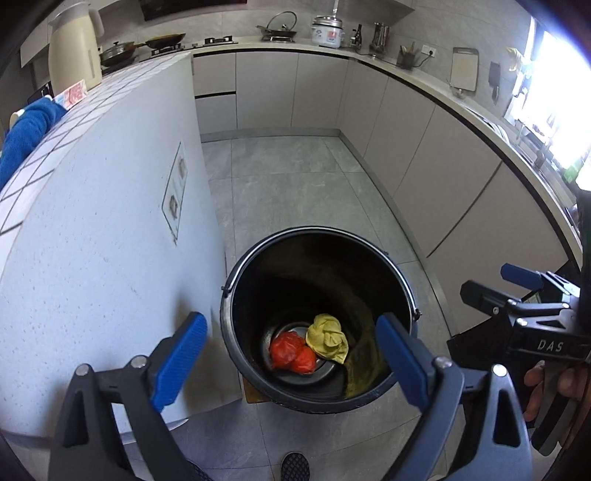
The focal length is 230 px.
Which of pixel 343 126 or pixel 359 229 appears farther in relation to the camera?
pixel 343 126

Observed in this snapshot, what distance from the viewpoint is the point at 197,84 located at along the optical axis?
1.155m

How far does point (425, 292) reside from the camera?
1.019 m

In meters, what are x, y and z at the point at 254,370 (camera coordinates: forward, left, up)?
(0.203, 0.035, -0.118)

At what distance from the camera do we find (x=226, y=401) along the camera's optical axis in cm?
44.4

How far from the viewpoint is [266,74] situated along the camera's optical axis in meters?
1.209

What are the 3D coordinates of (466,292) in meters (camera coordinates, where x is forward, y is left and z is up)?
(0.124, -0.128, -0.029)

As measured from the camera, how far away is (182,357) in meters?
0.082

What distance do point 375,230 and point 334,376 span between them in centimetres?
100.5

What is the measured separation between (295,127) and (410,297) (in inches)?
69.44

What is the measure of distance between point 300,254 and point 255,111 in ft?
5.165

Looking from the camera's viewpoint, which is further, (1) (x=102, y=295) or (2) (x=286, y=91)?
(2) (x=286, y=91)

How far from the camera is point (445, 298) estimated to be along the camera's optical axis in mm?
924

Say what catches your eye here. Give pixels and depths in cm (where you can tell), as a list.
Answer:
- yellow cloth (328, 336): 40.9 cm
- blue cloth (25, 136)
- white island (93, 236)
- black bucket (236, 333): 22.9 cm
- cream jug (74, 56)
- red plastic bag (291, 355): 39.2 cm

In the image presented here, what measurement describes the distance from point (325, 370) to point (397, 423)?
2.222 ft

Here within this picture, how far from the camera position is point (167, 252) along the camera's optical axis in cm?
27.9

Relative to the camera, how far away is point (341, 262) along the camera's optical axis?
0.345 m

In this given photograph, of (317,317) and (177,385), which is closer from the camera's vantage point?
(177,385)
